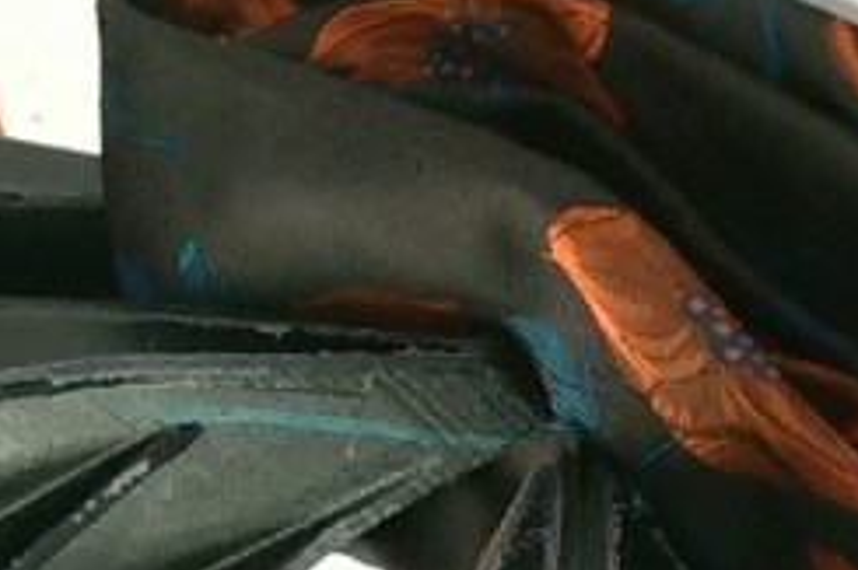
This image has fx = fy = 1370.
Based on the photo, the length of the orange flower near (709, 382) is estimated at 0.032 metres.
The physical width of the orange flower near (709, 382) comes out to 0.010 metres.
